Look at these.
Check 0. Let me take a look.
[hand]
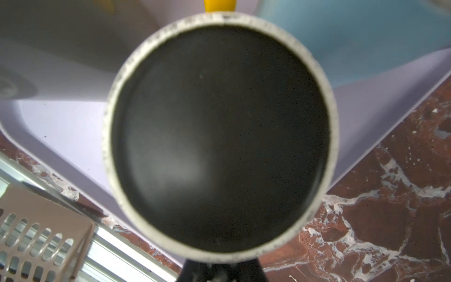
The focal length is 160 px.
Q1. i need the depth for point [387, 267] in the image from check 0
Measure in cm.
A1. about 19.3 cm

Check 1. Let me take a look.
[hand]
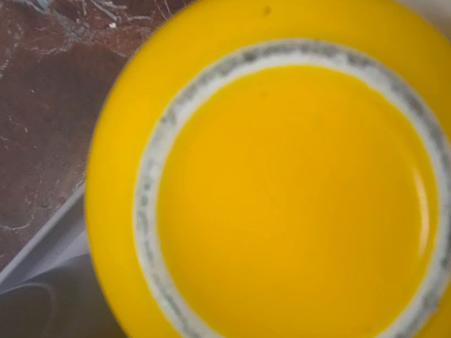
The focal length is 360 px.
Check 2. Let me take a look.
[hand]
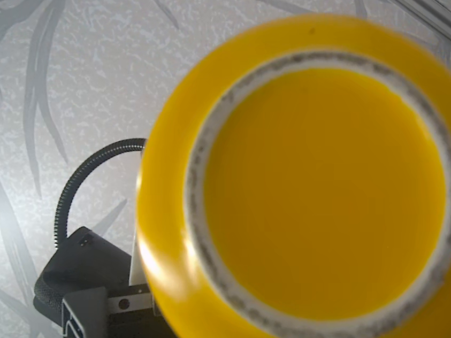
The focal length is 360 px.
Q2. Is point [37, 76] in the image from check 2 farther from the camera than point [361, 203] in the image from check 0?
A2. yes

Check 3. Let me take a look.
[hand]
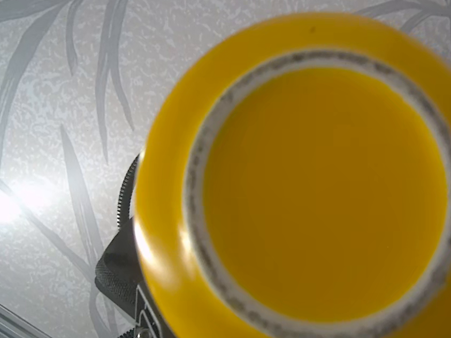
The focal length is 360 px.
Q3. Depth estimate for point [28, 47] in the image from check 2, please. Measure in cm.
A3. about 71.7 cm

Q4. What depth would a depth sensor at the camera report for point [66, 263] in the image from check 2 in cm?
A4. about 28.4 cm

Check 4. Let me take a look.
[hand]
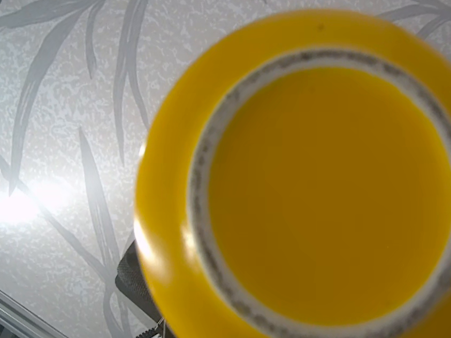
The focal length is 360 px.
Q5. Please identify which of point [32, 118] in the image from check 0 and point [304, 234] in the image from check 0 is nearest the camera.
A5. point [32, 118] in the image from check 0

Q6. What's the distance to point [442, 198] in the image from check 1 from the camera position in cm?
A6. about 5.1 cm

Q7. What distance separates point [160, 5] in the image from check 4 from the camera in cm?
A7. about 69.4 cm

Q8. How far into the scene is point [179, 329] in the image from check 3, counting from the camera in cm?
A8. about 6.7 cm

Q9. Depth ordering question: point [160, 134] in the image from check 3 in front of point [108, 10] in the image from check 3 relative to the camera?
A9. yes

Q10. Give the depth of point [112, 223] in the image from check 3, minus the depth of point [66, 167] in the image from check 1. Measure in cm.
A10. 57.3 cm

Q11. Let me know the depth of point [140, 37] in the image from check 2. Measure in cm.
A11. about 70.4 cm

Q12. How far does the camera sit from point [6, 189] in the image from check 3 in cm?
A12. about 78.0 cm

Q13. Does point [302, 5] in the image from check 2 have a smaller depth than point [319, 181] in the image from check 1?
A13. no

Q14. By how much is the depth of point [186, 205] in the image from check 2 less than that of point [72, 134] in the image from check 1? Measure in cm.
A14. 10.5 cm

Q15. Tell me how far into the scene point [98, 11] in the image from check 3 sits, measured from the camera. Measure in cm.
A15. about 70.7 cm

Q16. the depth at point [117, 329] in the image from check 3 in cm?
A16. about 77.0 cm

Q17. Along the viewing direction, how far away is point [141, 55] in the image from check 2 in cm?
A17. about 70.6 cm

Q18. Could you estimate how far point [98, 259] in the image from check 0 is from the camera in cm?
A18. about 17.9 cm

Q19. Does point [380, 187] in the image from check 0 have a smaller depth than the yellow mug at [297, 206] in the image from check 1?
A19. no

